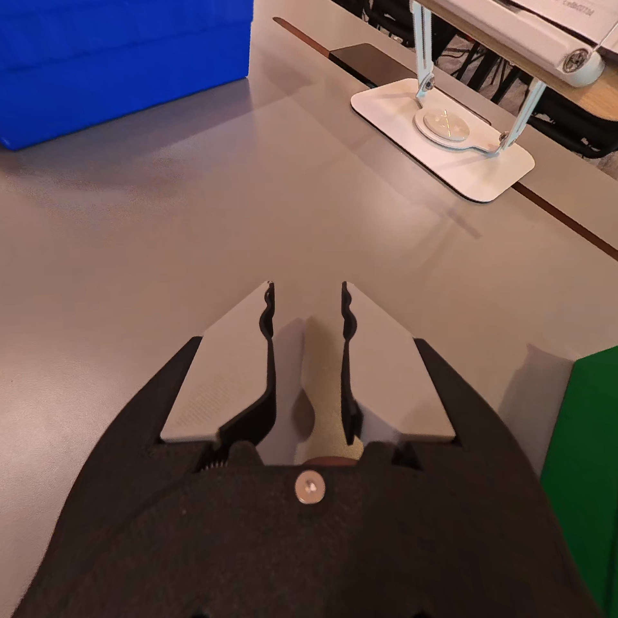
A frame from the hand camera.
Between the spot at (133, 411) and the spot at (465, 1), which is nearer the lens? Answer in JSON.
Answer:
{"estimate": "spot at (133, 411)"}
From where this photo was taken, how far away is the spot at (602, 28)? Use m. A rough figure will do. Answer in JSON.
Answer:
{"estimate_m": 0.16}
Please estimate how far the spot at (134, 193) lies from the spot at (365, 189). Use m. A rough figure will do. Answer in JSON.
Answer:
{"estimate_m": 0.22}
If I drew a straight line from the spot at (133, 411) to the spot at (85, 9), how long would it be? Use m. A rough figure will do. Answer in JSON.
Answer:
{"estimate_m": 0.30}
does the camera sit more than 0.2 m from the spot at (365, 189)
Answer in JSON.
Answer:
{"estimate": true}
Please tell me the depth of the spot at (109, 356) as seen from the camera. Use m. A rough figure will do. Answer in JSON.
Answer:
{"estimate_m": 0.16}
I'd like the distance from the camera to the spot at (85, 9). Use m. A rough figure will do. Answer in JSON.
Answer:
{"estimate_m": 0.19}
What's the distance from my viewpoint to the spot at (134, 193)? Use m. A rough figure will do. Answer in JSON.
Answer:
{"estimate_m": 0.22}
